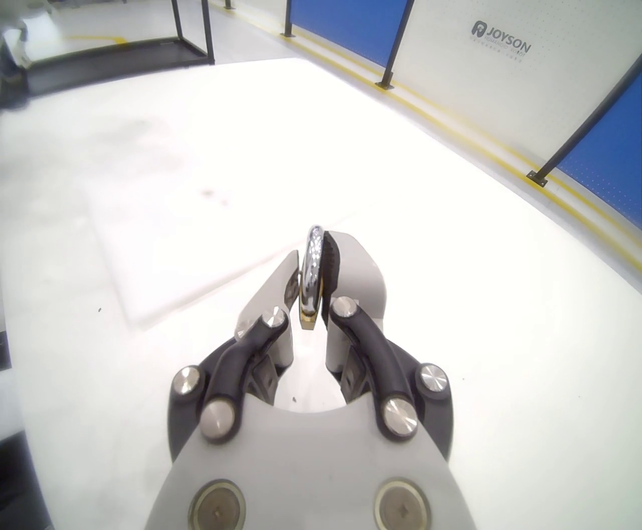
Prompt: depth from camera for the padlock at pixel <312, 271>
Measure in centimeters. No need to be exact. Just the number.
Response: 11

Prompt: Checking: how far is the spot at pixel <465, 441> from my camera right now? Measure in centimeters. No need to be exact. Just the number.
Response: 17

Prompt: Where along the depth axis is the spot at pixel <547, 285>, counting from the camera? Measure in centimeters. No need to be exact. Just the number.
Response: 27

